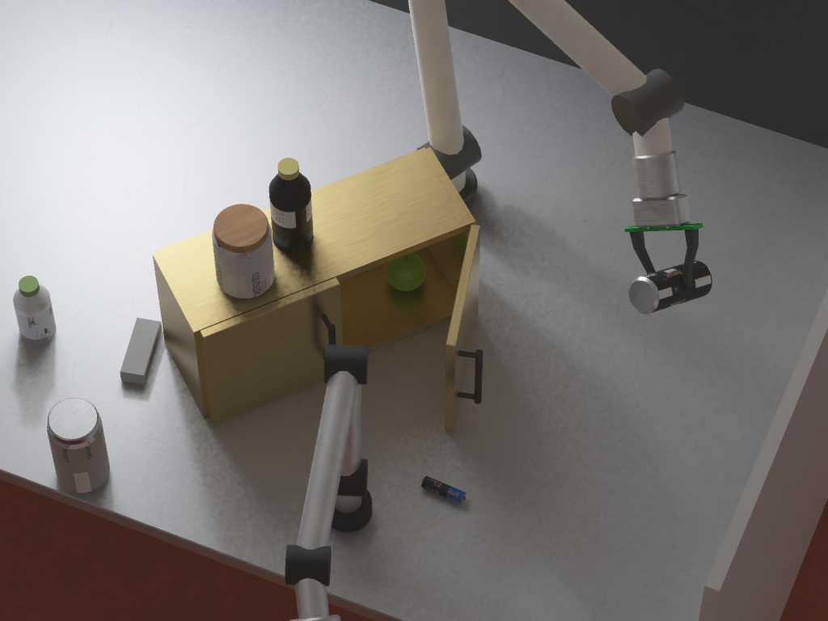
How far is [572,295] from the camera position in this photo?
13.953ft

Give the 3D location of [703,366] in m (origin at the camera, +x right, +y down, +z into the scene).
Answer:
(0.436, 0.085, 4.179)

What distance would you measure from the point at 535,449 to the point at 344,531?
1.033ft

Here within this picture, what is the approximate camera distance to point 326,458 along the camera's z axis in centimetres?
377.7

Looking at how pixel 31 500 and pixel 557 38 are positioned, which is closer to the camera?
pixel 557 38

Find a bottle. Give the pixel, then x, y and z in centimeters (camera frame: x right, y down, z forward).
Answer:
[291, 209], at (-17.3, -14.3, 392.2)

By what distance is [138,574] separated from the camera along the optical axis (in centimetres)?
476.5

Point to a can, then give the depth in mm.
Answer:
(669, 288), 3865 mm

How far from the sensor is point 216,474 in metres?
4.075

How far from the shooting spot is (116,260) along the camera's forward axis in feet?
14.083

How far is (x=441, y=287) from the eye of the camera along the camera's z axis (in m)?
4.244

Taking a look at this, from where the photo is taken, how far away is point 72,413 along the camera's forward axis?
3961mm

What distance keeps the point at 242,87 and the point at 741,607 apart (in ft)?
4.030

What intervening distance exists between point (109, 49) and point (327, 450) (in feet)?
3.419

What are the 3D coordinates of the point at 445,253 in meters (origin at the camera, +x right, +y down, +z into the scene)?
(0.047, -0.086, 4.205)

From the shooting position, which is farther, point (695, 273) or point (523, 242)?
point (523, 242)

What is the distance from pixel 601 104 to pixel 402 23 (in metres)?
0.365

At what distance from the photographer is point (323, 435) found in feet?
12.442

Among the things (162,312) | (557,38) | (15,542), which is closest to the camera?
(557,38)
